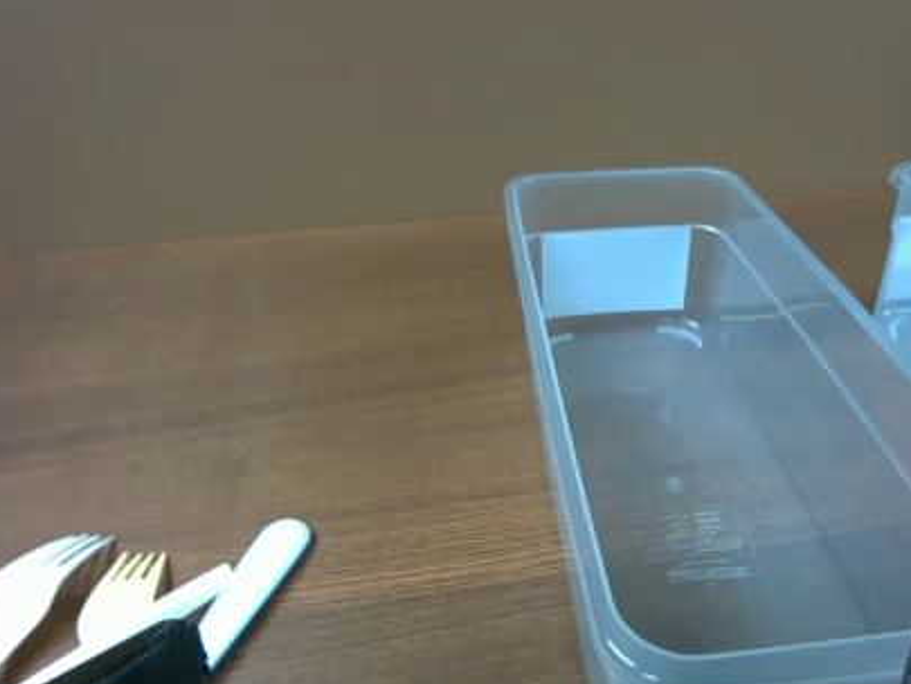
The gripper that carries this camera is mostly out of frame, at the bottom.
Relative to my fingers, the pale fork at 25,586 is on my left.
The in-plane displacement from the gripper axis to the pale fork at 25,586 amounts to 21cm to the left and 12cm down.
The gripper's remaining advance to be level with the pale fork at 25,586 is 15cm.
